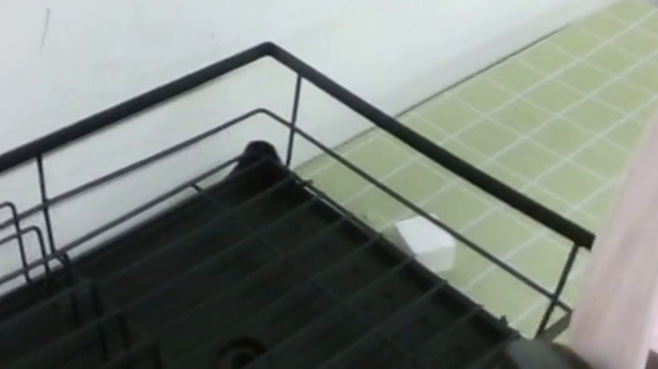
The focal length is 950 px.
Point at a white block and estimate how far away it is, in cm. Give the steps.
Position in the image: (420, 238)
Opposite edges: (397, 223), (454, 261)
Apparent size = √((454 - 397)² + (261 - 223)²) = 69 px
Real size ≈ 4.8 cm
Depth = focal length · real size / apparent size = 950 · 4.8 / 69 = 66.1 cm
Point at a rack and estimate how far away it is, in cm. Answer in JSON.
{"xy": [127, 330], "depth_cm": 63.6}
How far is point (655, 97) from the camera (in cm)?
88.0
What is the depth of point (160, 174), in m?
0.729
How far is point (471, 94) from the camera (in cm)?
88.5
